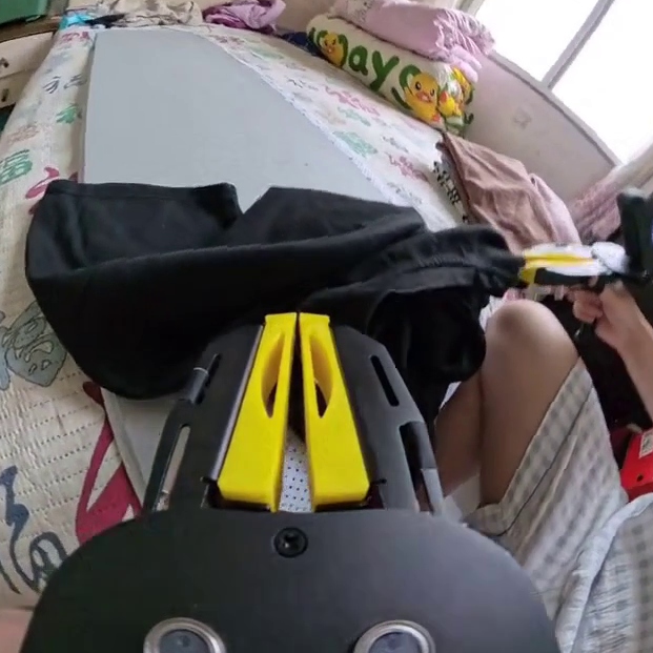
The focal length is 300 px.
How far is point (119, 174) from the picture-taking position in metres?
0.264

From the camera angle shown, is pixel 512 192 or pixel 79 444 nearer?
pixel 79 444

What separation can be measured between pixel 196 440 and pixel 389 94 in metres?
1.642

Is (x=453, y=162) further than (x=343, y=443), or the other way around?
(x=453, y=162)

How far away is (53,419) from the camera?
0.473ft

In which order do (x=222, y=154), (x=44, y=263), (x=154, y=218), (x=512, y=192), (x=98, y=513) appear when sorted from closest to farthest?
1. (x=98, y=513)
2. (x=44, y=263)
3. (x=154, y=218)
4. (x=222, y=154)
5. (x=512, y=192)

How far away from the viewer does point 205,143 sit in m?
0.356

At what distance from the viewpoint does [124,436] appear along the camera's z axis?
0.539 feet

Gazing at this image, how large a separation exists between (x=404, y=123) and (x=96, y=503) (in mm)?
1349

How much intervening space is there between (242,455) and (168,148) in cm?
41.9

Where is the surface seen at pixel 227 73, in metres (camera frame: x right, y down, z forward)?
(-0.247, -0.673, 0.575)

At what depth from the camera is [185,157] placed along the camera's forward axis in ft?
1.064

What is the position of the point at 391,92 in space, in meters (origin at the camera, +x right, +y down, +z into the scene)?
(0.349, -1.132, 1.154)

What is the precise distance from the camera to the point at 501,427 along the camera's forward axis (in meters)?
0.375

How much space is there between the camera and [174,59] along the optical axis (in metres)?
0.532

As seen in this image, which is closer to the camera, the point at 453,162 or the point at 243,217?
the point at 243,217

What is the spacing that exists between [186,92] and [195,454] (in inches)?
26.45

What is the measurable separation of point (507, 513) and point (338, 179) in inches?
21.49

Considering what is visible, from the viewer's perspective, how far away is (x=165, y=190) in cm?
27.4

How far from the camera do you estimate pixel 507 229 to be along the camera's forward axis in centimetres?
62.2

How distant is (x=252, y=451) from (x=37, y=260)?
10.50 inches

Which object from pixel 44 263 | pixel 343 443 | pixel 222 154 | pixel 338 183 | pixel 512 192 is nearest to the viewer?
pixel 343 443

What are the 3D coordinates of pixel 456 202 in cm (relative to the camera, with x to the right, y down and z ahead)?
(34.2, -31.2, 68.4)
